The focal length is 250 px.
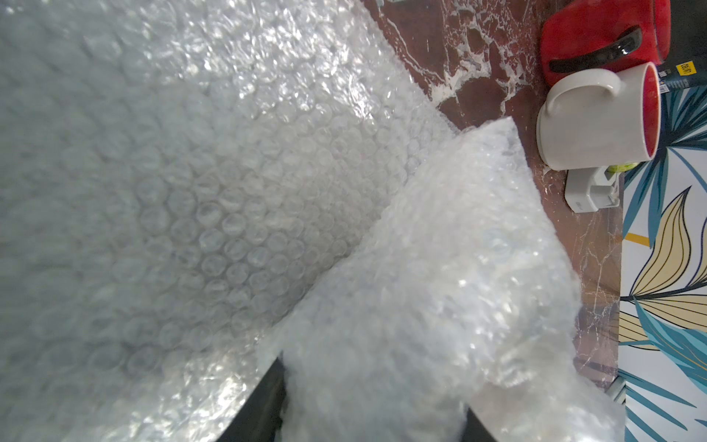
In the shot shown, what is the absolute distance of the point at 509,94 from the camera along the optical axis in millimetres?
252

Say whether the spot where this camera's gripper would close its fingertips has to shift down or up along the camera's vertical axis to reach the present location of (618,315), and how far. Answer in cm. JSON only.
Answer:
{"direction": "down", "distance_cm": 13.4}

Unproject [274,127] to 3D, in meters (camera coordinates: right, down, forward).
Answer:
(-0.037, -0.041, 0.117)

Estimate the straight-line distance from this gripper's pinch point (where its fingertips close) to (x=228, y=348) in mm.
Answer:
62

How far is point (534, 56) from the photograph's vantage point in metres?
0.278

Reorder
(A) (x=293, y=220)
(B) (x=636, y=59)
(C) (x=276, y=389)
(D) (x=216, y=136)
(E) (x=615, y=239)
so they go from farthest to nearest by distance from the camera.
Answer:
(E) (x=615, y=239)
(B) (x=636, y=59)
(A) (x=293, y=220)
(D) (x=216, y=136)
(C) (x=276, y=389)

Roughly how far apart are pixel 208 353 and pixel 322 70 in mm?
139

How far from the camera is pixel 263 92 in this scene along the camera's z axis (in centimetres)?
11.3

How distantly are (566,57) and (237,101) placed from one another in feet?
1.078

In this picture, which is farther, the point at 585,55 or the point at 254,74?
the point at 585,55

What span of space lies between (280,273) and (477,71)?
23.3 cm

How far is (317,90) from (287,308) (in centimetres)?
10.6

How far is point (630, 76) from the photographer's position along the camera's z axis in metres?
0.221

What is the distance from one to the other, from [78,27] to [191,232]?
0.242ft

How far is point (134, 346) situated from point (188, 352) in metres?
0.019

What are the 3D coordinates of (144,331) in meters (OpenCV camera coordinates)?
(-0.084, 0.042, 0.099)

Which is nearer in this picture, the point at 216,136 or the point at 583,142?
the point at 216,136

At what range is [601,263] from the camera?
0.433m

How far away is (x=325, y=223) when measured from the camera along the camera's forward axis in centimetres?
13.5

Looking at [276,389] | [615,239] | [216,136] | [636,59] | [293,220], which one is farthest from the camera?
[615,239]

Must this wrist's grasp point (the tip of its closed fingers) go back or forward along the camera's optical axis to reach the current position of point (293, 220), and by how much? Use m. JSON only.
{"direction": "forward", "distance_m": 0.031}

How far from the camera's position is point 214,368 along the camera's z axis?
0.371 ft

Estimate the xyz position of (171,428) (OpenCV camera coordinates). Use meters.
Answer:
(-0.077, 0.083, 0.105)

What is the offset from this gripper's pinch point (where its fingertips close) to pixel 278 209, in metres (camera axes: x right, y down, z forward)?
(-0.036, -0.055, 0.026)

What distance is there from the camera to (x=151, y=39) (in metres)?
0.093

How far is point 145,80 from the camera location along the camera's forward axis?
0.305 feet

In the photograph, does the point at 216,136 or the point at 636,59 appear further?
the point at 636,59
